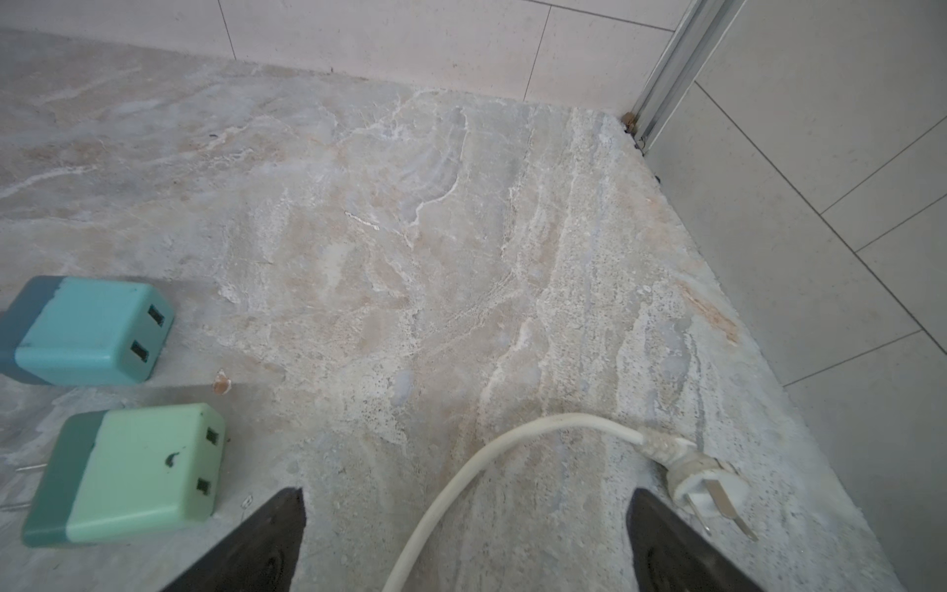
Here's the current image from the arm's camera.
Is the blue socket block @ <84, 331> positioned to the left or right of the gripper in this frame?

left

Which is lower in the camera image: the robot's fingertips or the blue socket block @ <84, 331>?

the robot's fingertips

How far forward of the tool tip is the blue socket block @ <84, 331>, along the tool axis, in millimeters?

62 millimeters

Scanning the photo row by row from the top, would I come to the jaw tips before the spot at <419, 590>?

yes

